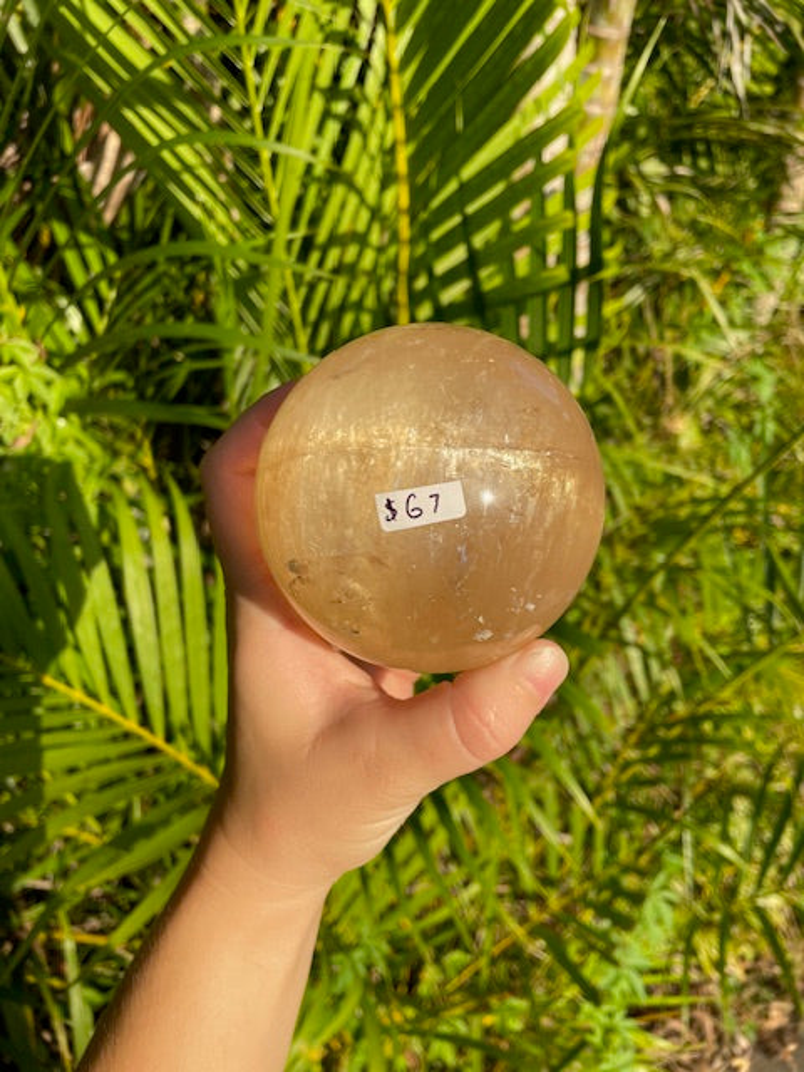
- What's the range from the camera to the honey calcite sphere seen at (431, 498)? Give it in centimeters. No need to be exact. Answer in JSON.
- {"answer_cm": 37}
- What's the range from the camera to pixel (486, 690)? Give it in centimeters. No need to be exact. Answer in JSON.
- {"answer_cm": 39}
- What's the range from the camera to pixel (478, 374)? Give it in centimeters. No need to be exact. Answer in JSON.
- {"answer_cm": 39}
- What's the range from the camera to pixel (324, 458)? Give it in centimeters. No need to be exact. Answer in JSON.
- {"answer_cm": 38}
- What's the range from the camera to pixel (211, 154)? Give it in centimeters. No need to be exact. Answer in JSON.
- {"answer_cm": 56}
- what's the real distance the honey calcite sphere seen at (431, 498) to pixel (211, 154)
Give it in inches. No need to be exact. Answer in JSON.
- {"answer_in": 10}
